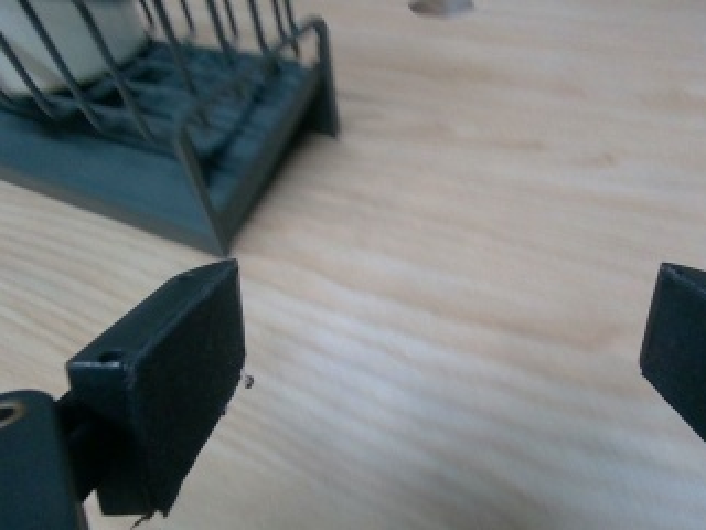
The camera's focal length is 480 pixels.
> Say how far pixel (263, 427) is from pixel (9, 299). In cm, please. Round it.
Around 12 centimeters, point to point.
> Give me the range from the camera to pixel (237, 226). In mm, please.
Maybe 205 millimeters.
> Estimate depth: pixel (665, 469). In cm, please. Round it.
The camera is 12 centimeters from pixel (665, 469).
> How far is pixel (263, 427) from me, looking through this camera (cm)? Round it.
Roughly 15 centimeters from the viewpoint.
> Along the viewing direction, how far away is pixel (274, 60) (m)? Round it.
Approximately 0.23 meters.
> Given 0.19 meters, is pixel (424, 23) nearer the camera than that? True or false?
False
